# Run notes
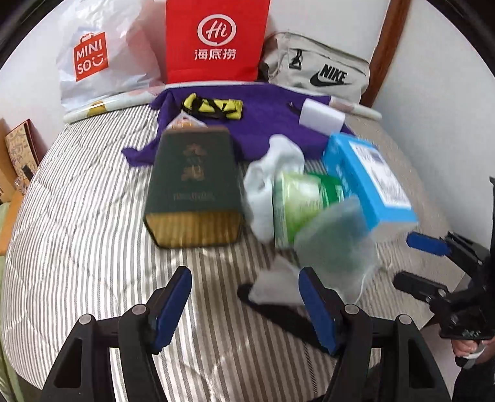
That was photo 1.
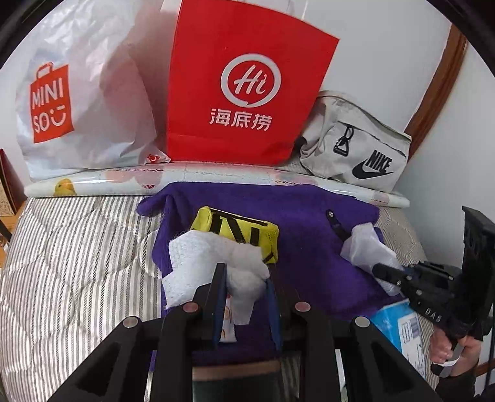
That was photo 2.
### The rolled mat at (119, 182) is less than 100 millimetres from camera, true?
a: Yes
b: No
b

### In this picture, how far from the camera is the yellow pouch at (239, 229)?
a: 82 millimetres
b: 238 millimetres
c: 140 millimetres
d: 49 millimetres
b

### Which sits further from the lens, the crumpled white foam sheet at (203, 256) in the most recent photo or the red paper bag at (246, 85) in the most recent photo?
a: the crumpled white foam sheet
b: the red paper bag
b

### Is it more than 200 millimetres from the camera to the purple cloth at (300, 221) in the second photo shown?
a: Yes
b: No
a

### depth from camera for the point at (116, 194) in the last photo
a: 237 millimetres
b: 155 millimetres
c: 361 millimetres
a

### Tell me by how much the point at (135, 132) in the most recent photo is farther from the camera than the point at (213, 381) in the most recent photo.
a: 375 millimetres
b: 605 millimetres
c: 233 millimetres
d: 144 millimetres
d

